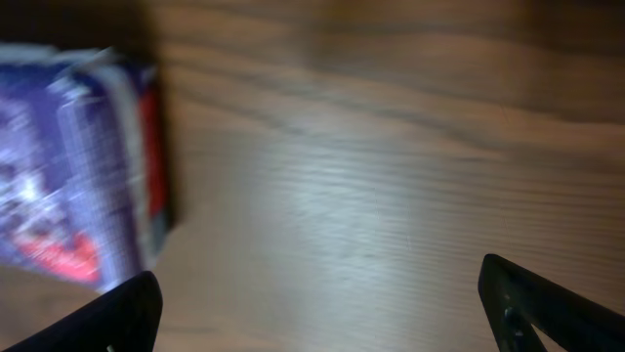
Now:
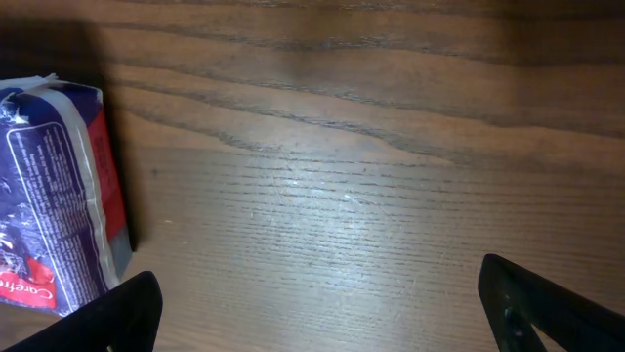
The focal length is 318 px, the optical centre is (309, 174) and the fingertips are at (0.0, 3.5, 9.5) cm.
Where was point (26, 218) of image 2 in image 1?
[74, 192]
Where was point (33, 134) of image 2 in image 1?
[86, 110]
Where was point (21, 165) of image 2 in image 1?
[73, 140]
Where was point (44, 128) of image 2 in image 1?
[96, 104]
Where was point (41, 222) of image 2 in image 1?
[88, 197]
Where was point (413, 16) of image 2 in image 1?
out of view
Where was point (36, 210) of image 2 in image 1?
[84, 186]
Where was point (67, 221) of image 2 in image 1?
[112, 198]
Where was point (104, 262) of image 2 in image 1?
[143, 241]
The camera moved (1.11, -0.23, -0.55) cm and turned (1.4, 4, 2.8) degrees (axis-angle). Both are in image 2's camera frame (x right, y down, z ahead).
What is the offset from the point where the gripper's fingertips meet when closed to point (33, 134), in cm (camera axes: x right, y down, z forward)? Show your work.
Match in image 1: (86, 110)
Lens distortion: small
With the camera's turn undone = (86, 110) rotated by (-1.4, -4, -2.8) degrees = (49, 127)
Shift in x = 49 - 33 = 16 px
Pixels from centre = 49 - 309 = -260 px
Depth = (focal length * move right - pixels from centre * move ahead) / shift = (318 * 1.11 - (-260) * (-0.55)) / 16 = (352.98 - 143) / 16 = 209.98 / 16 = 13.1 cm
Right of the camera = (x - centre x) * depth / focal length = (33 - 309) * 13.1 / 318 = -11.4 cm
Down from the camera = (y - centre y) * depth / focal length = (134 - 174) * 13.1 / 318 = -1.6 cm
Offset = (right, down, depth) - fingertips = (-11.4, -1.6, 13.1) - (0.0, 3.5, 9.5) = (-11.4, -5.1, 3.6) cm
If I closed now, would that point be between the fingertips? no
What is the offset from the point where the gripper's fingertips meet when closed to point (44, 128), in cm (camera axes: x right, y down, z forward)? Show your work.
Match in image 1: (96, 104)
Lens distortion: small
With the camera's turn undone = (96, 104) rotated by (-1.4, -4, -2.8) degrees = (60, 120)
Shift in x = 60 - 44 = 16 px
Pixels from centre = 60 - 309 = -249 px
Depth = (focal length * move right - pixels from centre * move ahead) / shift = (318 * 1.11 - (-249) * (-0.55)) / 16 = (352.98 - 136.95) / 16 = 216.03 / 16 = 13.5 cm
Right of the camera ~ -11.4 cm
Down from the camera ~ -2.0 cm
Offset = (right, down, depth) - fingertips = (-11.4, -2.0, 13.5) - (0.0, 3.5, 9.5) = (-11.4, -5.5, 4.0) cm
If I closed now, would that point be between the fingertips? no
